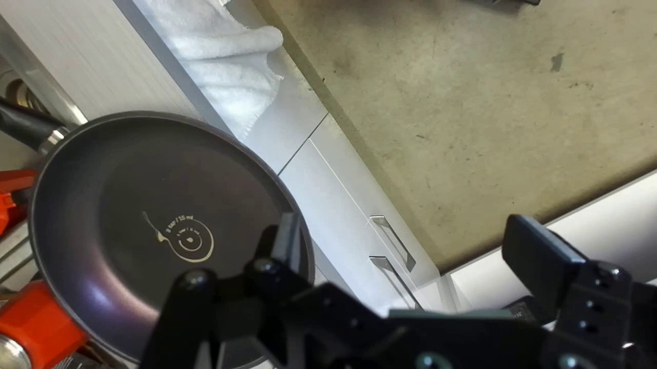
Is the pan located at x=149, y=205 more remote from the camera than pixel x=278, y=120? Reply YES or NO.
NO
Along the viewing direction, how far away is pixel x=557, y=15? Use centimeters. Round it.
Roughly 115 centimeters from the viewpoint.
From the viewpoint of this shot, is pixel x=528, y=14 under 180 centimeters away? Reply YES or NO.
YES
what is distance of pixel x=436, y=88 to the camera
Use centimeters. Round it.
About 127 centimeters from the camera.
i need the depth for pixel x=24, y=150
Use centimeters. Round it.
48 centimeters.
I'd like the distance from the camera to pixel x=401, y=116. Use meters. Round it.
It's about 1.32 meters away.
